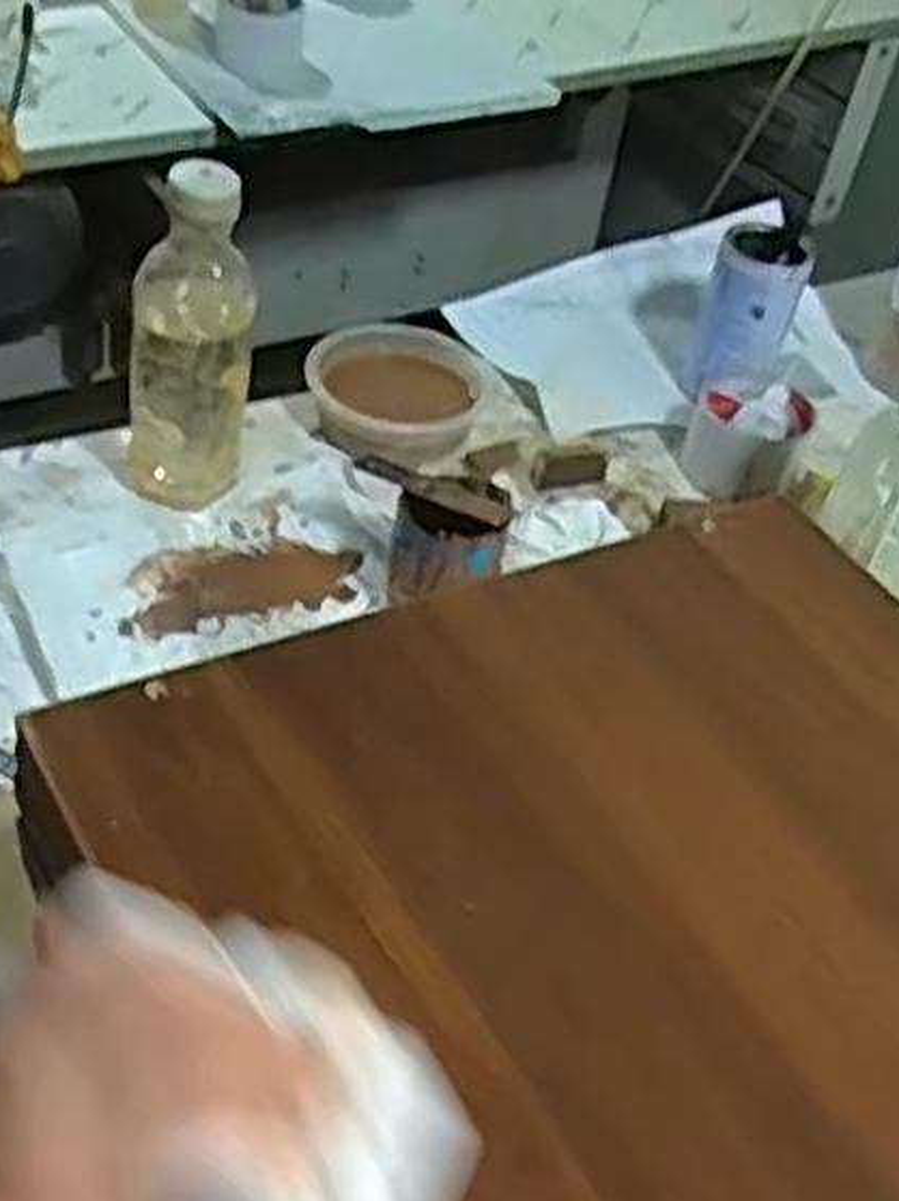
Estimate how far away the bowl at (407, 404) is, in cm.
95.7
